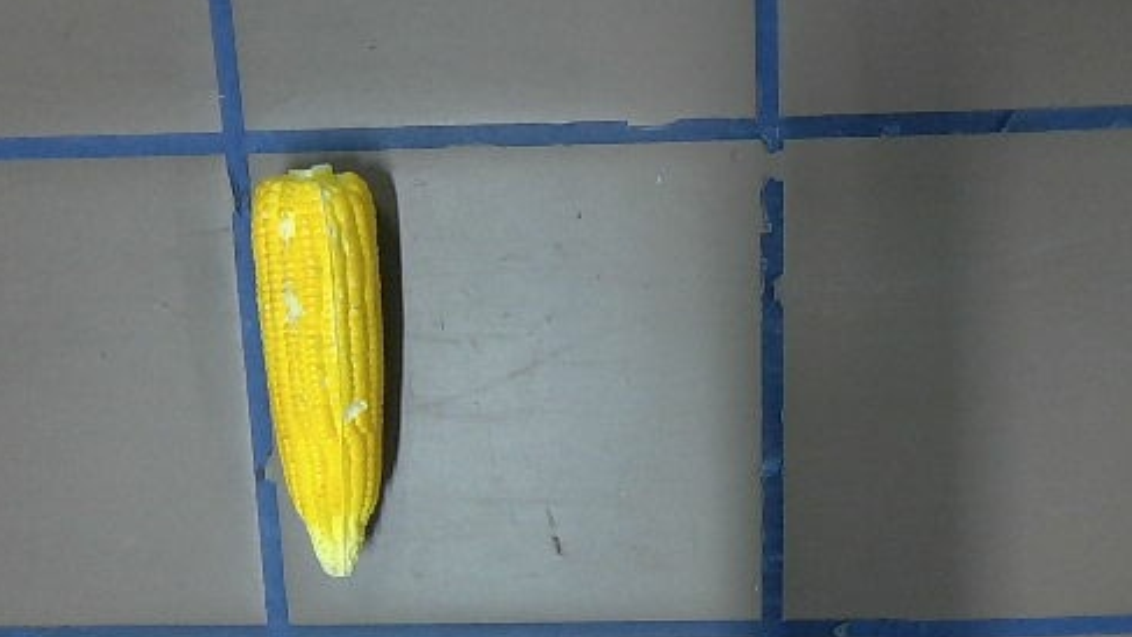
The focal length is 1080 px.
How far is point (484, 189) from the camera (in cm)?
48.4
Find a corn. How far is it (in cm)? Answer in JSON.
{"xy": [310, 217], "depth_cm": 44.3}
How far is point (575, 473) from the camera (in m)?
0.51
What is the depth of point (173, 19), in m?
0.47
